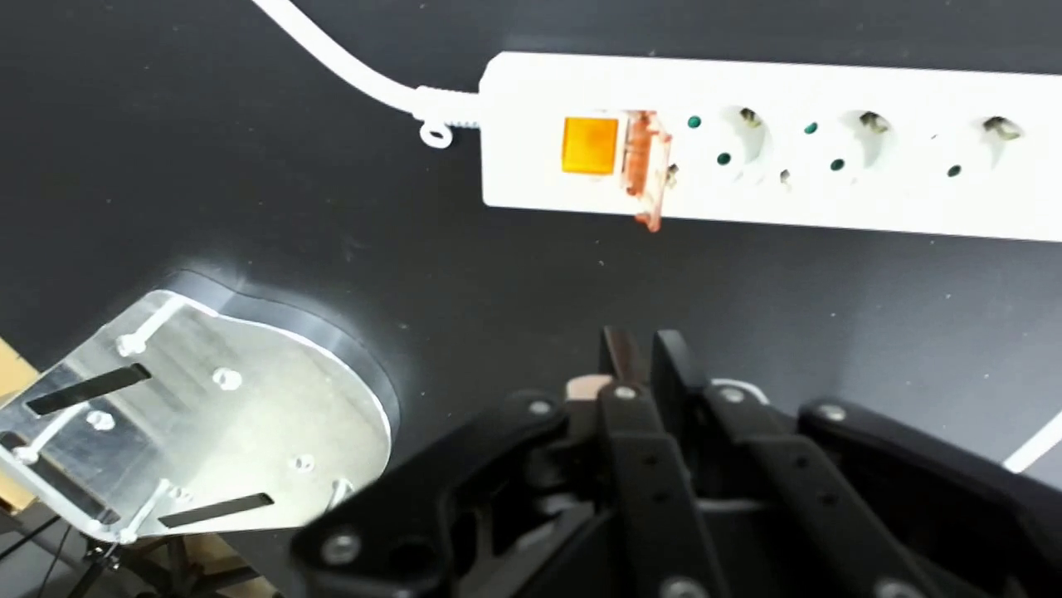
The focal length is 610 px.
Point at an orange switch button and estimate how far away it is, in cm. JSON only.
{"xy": [591, 146], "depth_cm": 22.3}
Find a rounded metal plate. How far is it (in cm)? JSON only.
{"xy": [249, 414], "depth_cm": 34.5}
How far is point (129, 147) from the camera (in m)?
0.280
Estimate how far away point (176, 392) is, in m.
0.341
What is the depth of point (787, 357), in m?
0.310
